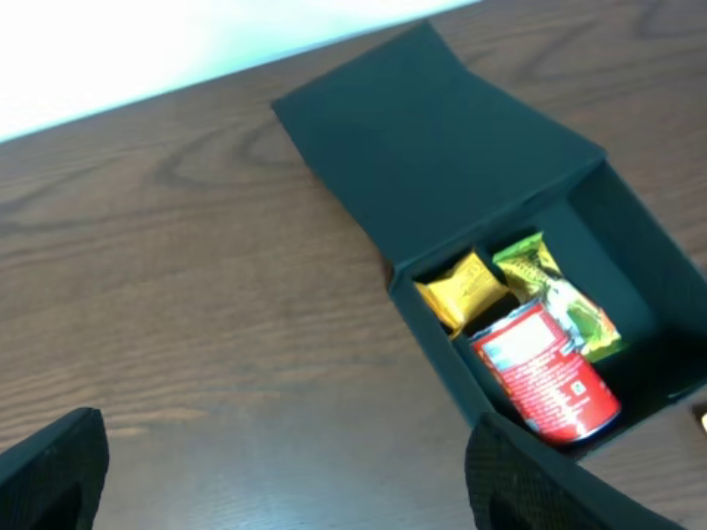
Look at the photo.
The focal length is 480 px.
If the yellow packet at (467, 289) were moved to the opposite side of the gripper, would it then be to the right of the gripper from the camera's view?
no
For the red can at (556, 389) to be kept by the crop, which half of the frame should be trimmed off, right or left?
left
